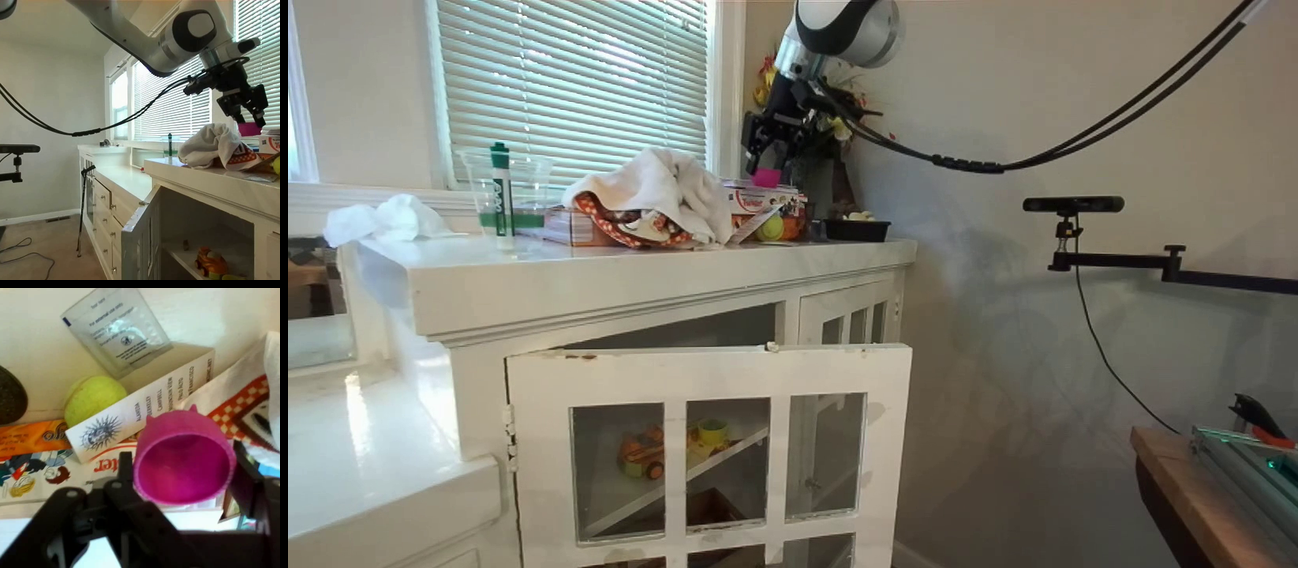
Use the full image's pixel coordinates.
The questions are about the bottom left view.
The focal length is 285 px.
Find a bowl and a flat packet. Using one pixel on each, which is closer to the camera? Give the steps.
Bowl: pixel (182, 475), depth ≈ 18.0 cm
Flat packet: pixel (117, 331), depth ≈ 23.9 cm
Depths: 18.0 < 23.9
Answer: bowl
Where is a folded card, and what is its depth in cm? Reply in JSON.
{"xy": [147, 400], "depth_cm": 25.2}
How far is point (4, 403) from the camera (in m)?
0.293
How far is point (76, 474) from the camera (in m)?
0.259
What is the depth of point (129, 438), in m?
0.270
